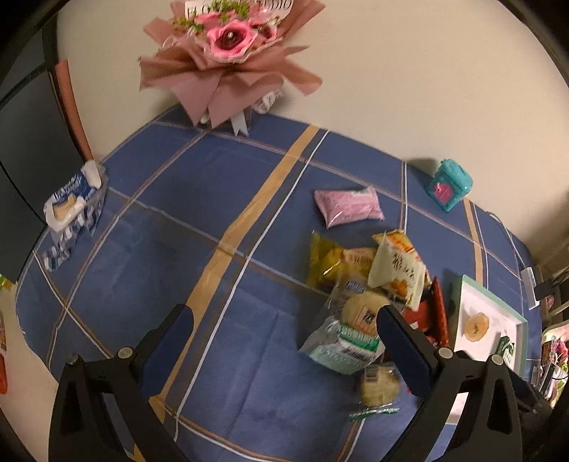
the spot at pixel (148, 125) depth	436 millimetres
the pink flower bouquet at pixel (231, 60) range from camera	233 millimetres
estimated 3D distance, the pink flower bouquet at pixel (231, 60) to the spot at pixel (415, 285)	405 millimetres
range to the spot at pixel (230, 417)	176 millimetres
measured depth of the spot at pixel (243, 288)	257 millimetres
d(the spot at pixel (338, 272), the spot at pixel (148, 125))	578 millimetres
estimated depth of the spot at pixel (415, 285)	233 millimetres
